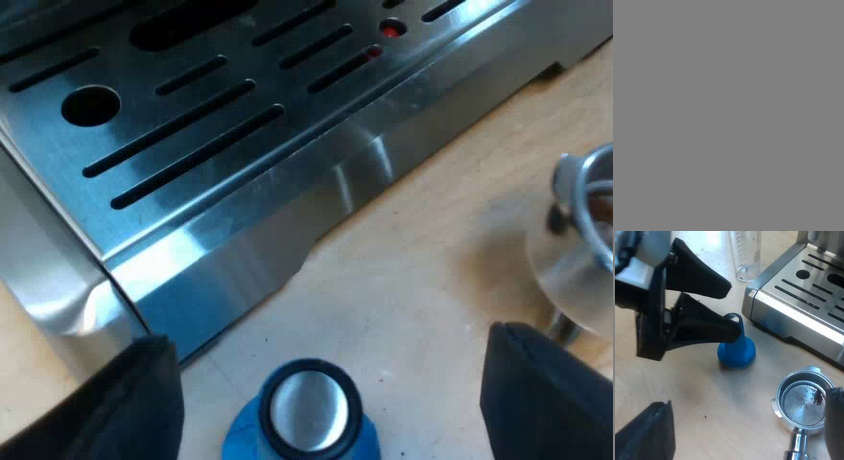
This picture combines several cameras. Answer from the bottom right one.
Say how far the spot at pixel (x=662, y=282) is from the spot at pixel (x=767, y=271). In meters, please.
0.192 m
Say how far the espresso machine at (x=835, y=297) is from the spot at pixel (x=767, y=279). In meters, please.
0.092 m
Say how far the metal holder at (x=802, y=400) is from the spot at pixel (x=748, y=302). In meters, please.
0.156 m
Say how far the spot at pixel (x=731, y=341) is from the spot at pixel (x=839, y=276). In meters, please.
0.186 m
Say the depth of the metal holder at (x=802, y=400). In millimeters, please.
294 mm
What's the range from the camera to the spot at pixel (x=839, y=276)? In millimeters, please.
381 mm
